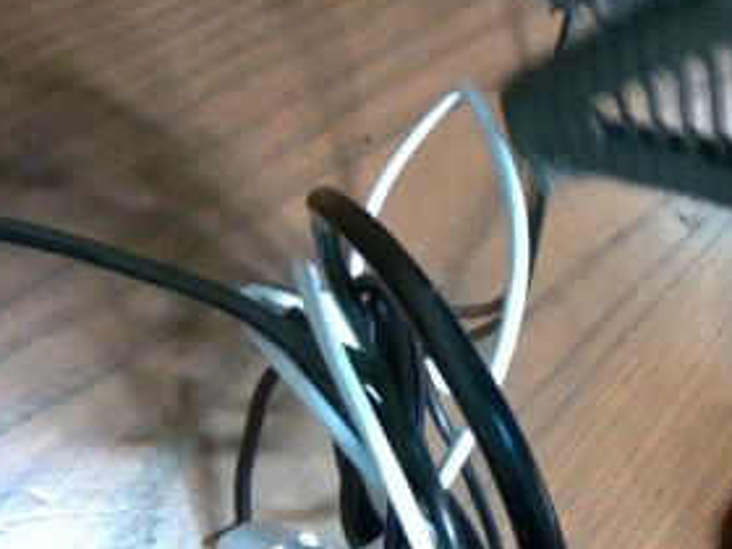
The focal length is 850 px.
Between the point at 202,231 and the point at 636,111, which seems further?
the point at 202,231

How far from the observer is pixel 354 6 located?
21.8 cm

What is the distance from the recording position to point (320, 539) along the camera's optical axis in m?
0.214

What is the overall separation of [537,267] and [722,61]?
0.442 feet

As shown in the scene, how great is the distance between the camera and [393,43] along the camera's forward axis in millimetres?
225

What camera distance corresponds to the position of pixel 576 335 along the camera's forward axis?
0.874ft

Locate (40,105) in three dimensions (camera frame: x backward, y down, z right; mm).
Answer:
(-181, -32, -60)

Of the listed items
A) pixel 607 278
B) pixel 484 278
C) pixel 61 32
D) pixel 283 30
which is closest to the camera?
pixel 61 32

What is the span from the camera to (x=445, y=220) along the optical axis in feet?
0.774

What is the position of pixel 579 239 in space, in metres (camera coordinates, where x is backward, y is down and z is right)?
(-0.266, -0.012, 0.068)

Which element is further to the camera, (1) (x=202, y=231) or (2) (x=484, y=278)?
(2) (x=484, y=278)

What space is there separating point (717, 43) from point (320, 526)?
150mm

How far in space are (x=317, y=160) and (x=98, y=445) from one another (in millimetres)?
80

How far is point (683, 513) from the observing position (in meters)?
0.301

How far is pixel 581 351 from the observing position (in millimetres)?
268

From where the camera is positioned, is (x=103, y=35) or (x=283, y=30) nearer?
(x=103, y=35)

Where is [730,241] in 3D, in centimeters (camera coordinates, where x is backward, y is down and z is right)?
(-31.6, -1.4, 14.3)

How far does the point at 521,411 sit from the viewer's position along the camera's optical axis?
0.832ft

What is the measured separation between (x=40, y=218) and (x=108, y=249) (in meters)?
0.013

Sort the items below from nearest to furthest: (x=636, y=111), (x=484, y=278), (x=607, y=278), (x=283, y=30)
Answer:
(x=636, y=111)
(x=283, y=30)
(x=484, y=278)
(x=607, y=278)

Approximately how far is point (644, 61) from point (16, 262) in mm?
123

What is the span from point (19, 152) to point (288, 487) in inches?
3.64

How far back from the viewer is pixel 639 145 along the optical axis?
0.447ft
